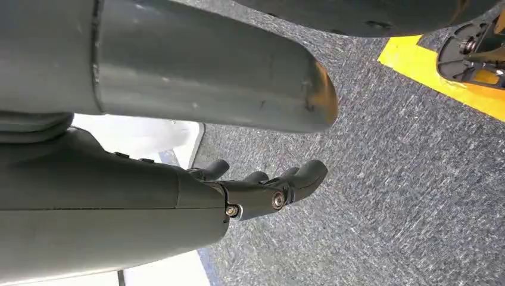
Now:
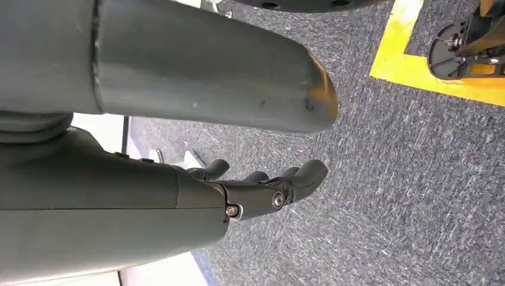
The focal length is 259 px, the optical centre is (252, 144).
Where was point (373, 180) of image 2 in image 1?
[357, 164]
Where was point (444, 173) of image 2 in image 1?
[423, 169]
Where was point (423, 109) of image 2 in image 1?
[421, 105]
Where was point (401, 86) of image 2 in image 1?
[405, 77]
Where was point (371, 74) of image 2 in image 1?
[379, 59]
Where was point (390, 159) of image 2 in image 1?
[378, 148]
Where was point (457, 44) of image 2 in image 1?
[469, 48]
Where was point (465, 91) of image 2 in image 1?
[465, 96]
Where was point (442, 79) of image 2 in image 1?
[446, 79]
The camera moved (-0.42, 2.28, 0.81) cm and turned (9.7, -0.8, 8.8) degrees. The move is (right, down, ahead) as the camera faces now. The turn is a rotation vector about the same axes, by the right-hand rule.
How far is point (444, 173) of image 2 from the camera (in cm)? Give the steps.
In image 1: (423, 169)
Lens distortion: small
Corrected for the turn = (423, 169) rotated by (-9.7, 0.8, -8.8) degrees = (437, 187)
Shift in y = 187 − 173 = 14 px
Pixels from centre = 187 − 144 = 43 px
Depth = (focal length × move down − pixels from centre × move ahead) / shift = (259 × 2.28 − 43 × 0.81) / 14 = (590.52 − 34.83) / 14 = 555.69 / 14 = 39.7 cm
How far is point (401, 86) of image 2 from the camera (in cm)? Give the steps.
In image 1: (405, 77)
Lens distortion: small
Corrected for the turn = (405, 77) rotated by (-9.7, 0.8, -8.8) degrees = (396, 100)
Shift in y = 100 − 86 = 14 px
Pixels from centre = 100 − 144 = -44 px
Depth = (focal length × move down − pixels from centre × move ahead) / shift = (259 × 2.28 − (-44) × 0.81) / 14 = (590.52 − (-35.64)) / 14 = 626.16 / 14 = 44.7 cm
